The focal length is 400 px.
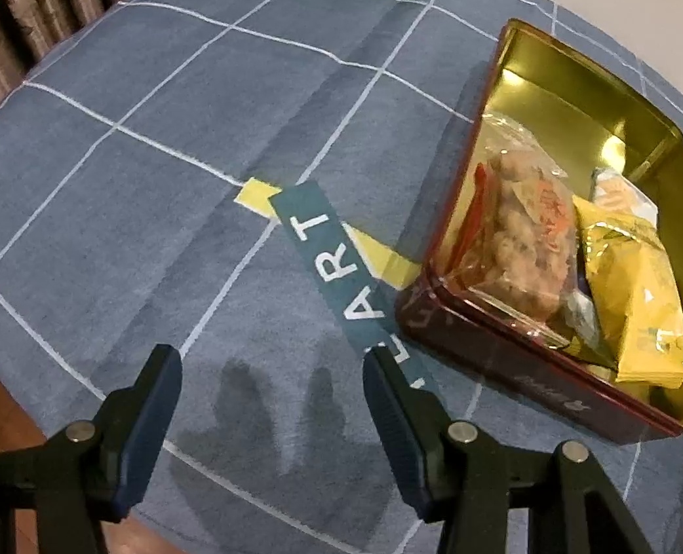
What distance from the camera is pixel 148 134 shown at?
0.21 m

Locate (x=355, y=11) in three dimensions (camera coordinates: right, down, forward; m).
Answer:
(0.020, -0.216, 0.279)

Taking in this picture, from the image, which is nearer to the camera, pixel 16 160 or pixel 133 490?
pixel 133 490

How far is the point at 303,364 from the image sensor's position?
16.9 centimetres

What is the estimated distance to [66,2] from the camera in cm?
47.9

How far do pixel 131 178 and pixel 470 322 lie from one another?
0.18 metres

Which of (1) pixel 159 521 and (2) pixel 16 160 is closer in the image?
(1) pixel 159 521

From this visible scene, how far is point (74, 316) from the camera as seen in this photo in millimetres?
160

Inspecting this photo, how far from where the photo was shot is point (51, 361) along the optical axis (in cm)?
15.0

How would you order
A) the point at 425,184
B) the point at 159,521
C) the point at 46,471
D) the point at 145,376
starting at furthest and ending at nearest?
the point at 425,184 > the point at 159,521 > the point at 145,376 > the point at 46,471

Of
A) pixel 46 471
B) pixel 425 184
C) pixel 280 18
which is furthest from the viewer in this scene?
pixel 280 18

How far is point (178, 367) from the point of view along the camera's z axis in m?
0.11

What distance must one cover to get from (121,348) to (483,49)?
0.33 metres

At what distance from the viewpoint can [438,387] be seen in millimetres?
175

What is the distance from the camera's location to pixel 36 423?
139mm

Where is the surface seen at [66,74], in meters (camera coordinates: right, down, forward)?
(-0.202, -0.152, 0.221)

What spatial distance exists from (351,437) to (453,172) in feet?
0.50

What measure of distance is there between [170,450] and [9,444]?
0.71m

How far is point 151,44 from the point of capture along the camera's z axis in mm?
240

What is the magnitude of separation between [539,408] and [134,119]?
0.28 metres

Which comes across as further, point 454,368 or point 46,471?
point 454,368

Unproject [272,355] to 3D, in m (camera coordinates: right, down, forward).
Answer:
(-0.029, 0.034, 0.168)

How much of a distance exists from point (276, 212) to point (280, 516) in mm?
141
